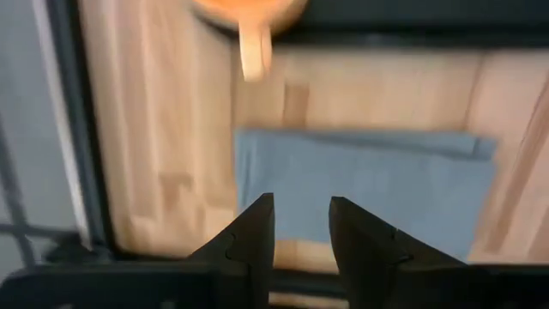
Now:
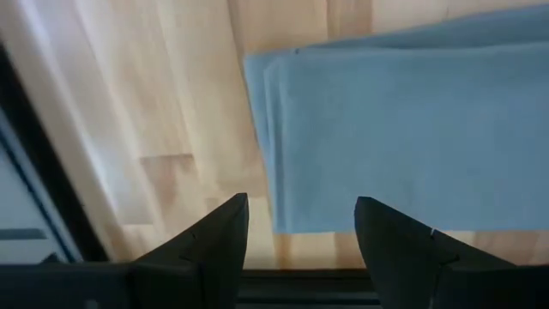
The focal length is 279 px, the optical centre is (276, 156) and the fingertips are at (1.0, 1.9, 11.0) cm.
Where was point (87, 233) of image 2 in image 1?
[108, 223]
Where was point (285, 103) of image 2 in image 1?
[255, 159]
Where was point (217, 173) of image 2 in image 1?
[205, 190]
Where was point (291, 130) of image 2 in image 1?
[255, 173]
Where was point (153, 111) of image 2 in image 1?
[174, 141]
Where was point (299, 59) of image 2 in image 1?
[265, 136]
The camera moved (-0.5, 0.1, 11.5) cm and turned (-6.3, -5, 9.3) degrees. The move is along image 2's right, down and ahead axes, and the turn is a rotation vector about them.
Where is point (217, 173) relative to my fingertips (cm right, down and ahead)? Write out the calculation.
In image 1: (205, 190)
Lens distortion: small, but the parallax is too slight for a reliable depth
Depth ≈ 18.3 cm
Right of the camera = (x − centre x) × depth ÷ focal length = (217 − 276) × 18.3 ÷ 279 = -3.9 cm
Down from the camera = (y − centre y) × depth ÷ focal length = (173 − 156) × 18.3 ÷ 279 = 1.1 cm
From the fingertips = (right, down, depth) − fingertips = (-3.9, 1.1, 18.3) − (1.0, 1.9, 11.0) = (-4.9, -0.8, 7.3) cm
Would the fingertips close on that exact spot? no
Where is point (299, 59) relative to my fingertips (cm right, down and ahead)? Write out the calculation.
In image 1: (265, 136)
Lens distortion: small
Corrected for the turn = (265, 136) rotated by (6.3, 5, -9.3) degrees = (284, 105)
Parallax in y = 105 − 59 = 46 px
Pixels from centre = 105 − 156 = -51 px
Depth = (focal length × move down − pixels from centre × move ahead) ÷ parallax = (279 × 0.1 − (-51) × 11.5) ÷ 46 = (27.9 − (-586.5)) ÷ 46 = 614.4 ÷ 46 = 13.4 cm
Right of the camera = (x − centre x) × depth ÷ focal length = (299 − 276) × 13.4 ÷ 279 = 1.1 cm
Down from the camera = (y − centre y) × depth ÷ focal length = (59 − 156) × 13.4 ÷ 279 = -4.7 cm
From the fingertips = (right, down, depth) − fingertips = (1.1, -4.7, 13.4) − (1.0, 1.9, 11.0) = (0.1, -6.6, 2.4) cm
Would the fingertips close on that exact spot? no
